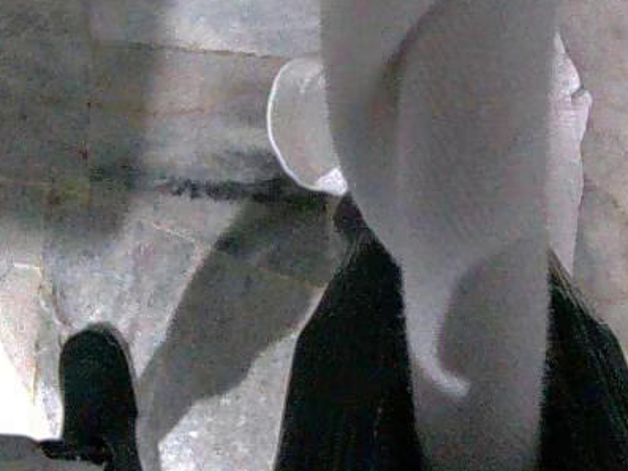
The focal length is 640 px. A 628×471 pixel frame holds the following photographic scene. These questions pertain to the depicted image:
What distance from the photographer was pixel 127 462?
24.94 inches

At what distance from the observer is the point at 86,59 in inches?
27.58

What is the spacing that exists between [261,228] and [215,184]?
0.218 feet

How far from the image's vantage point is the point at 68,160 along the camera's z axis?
69.3 cm

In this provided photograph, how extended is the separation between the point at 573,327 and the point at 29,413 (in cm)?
70.4

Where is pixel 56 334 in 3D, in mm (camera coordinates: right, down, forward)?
(-254, 97, 682)

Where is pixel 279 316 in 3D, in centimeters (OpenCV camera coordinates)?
(-3.2, 7.9, 64.5)

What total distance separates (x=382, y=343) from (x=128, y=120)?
0.662m

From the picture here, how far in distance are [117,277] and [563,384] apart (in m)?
0.648

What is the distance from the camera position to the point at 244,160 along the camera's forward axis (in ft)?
2.176

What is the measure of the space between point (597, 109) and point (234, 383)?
0.452 m

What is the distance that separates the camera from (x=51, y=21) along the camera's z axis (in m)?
0.711

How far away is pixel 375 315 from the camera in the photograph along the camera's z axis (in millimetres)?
71

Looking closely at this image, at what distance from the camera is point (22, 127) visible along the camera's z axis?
27.72 inches

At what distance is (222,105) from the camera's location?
0.672 metres

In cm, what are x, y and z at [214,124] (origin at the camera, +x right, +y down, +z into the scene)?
(-10.1, -11.5, 67.2)

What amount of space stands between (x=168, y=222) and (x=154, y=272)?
5.2 cm

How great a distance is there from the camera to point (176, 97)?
681 millimetres
